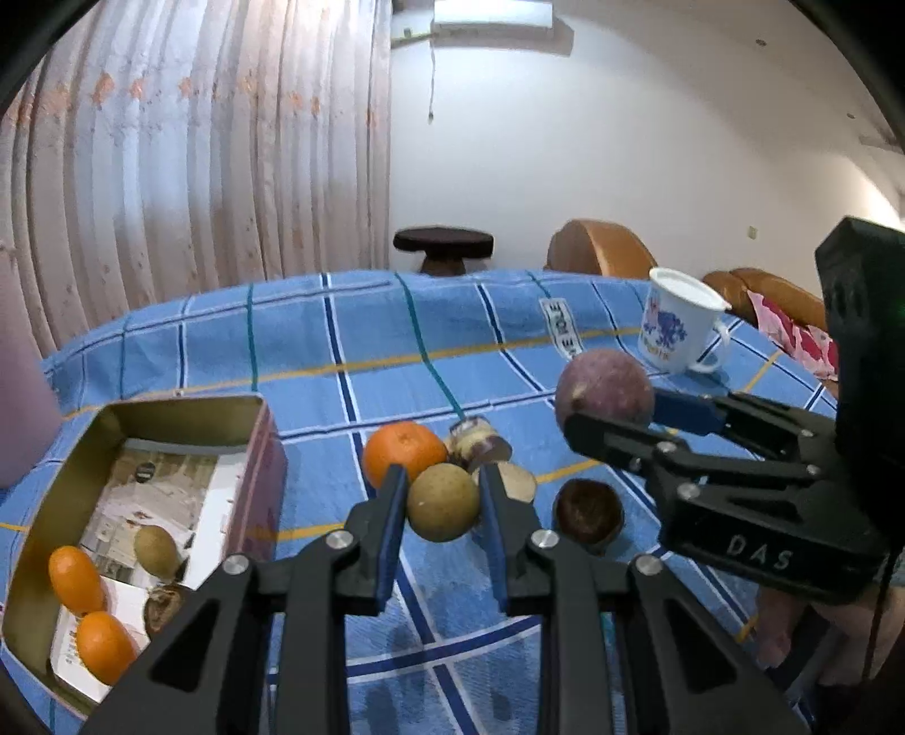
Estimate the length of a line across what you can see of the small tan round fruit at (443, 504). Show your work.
Actual size ≈ 2.6 cm
Edges: (435, 464), (450, 540)
Size in the image = √((450 - 435)² + (540 - 464)²) = 77 px
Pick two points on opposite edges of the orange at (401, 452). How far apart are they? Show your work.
Actual size ≈ 4.6 cm
Edges: (362, 460), (444, 445)
Size in the image = √((444 - 362)² + (460 - 445)²) = 83 px
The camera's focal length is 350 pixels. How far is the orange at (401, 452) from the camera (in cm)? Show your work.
Distance = focal length × actual size / size in the image = 350 × 4.6 / 83 = 19.4 cm
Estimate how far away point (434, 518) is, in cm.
10.3
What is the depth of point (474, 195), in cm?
216.3
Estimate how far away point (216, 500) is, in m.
0.167
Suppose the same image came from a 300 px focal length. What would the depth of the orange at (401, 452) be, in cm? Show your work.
Distance = focal length × actual size / size in the image = 300 × 4.6 / 83 = 16.6 cm
